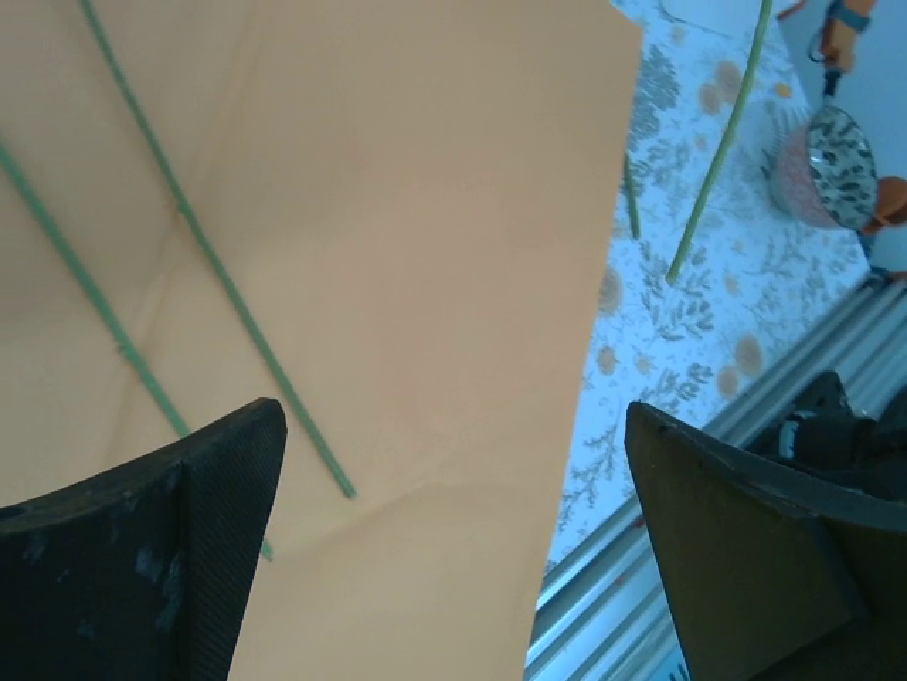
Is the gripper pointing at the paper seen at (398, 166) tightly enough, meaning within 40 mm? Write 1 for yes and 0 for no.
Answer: 0
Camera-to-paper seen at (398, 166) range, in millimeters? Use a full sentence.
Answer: The distance from the camera to the paper seen at (398, 166) is 359 mm.
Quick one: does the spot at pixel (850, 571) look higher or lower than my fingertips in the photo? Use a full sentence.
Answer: In the photo, the spot at pixel (850, 571) appears lower than the fingertips.
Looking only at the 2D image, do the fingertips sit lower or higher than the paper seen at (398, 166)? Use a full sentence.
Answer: The fingertips are lower in the 2D image.
